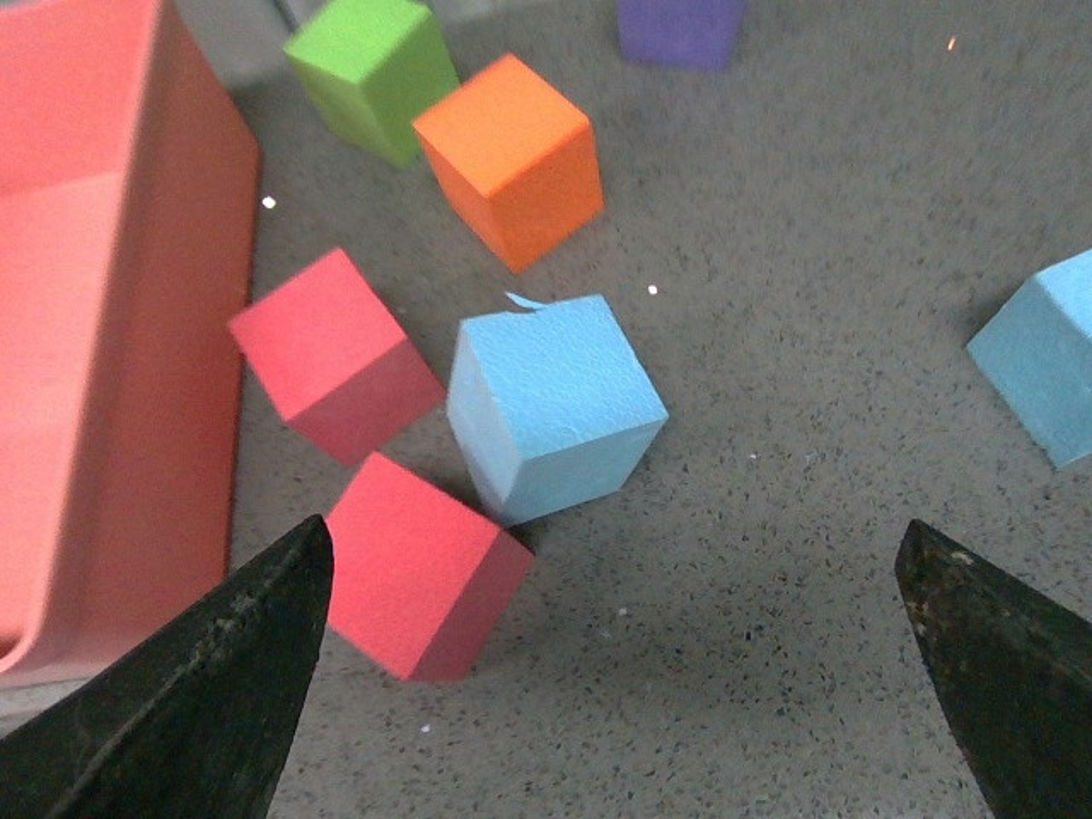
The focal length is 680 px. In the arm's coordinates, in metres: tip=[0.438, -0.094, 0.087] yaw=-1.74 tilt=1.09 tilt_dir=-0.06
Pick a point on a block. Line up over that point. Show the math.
Block: pixel (509, 149)
Going straight down, the gripper lands at: (664, 723)
Offset right in the picture ≈ -0.045 m
Offset up in the picture ≈ 0.220 m
Picture right, in the arm's axes = (cos(yaw), sin(yaw)) = (cos(-1.74), sin(-1.74)) = (-0.168, -0.986)
Picture up, in the arm's axes = (-sin(yaw), cos(yaw)) = (0.986, -0.168)
Move = offset right · picture right + offset up · picture up = -0.045 · (-0.168, -0.986) + 0.220 · (0.986, -0.168) = (0.224, 0.007) m
Target = tip + move = (0.438, -0.094) + (0.224, 0.007) = (0.662, -0.087) m
Length of the move = √(0.224² + 0.007²) = 0.224 m
Lined up to begin with (within 0.02 m)? 0.224 ≥ 0.02, so no
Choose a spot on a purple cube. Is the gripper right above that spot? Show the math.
Purple cube: pixel (669, 33)
Going straight down, the gripper lands at: (664, 723)
Offset right in the picture ≈ 0.034 m
Offset up in the picture ≈ 0.330 m
Picture right, in the arm's axes = (cos(yaw), sin(yaw)) = (cos(-1.74), sin(-1.74)) = (-0.168, -0.986)
Picture up, in the arm's axes = (-sin(yaw), cos(yaw)) = (0.986, -0.168)
Move = offset right · picture right + offset up · picture up = 0.034 · (-0.168, -0.986) + 0.330 · (0.986, -0.168) = (0.320, -0.089) m
Target = tip + move = (0.438, -0.094) + (0.320, -0.089) = (0.758, -0.183) m
Length of the move = √(0.320² + (-0.089)²) = 0.332 m
Lined up (within 0.02 m)? 0.332 ≥ 0.02, so no
